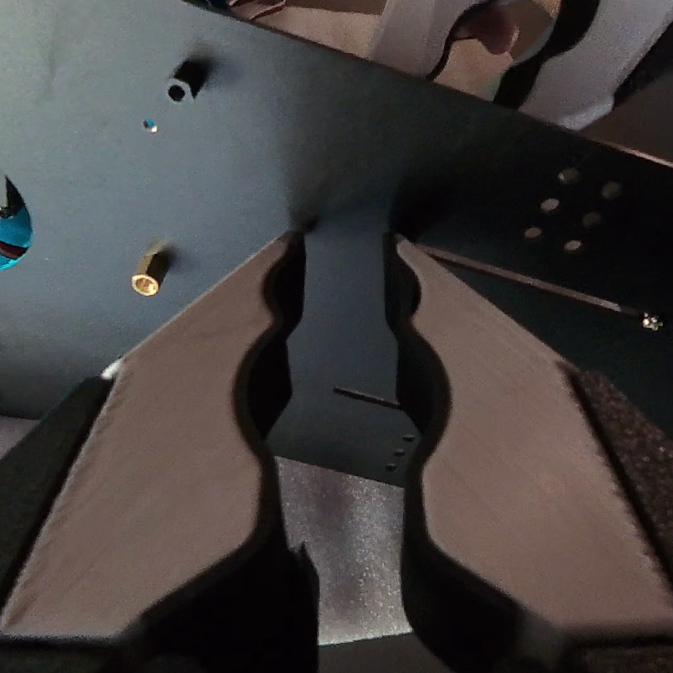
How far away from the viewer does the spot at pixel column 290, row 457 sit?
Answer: around 0.213 meters
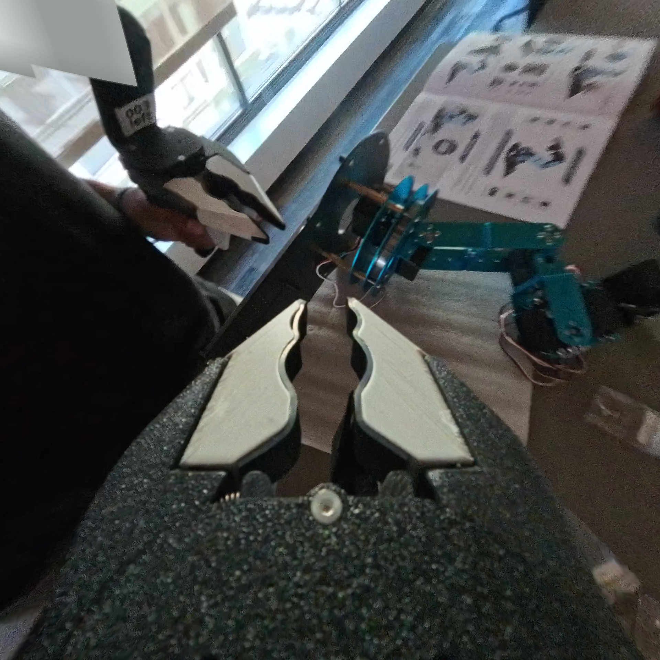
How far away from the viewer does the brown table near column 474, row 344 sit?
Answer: around 0.300 meters
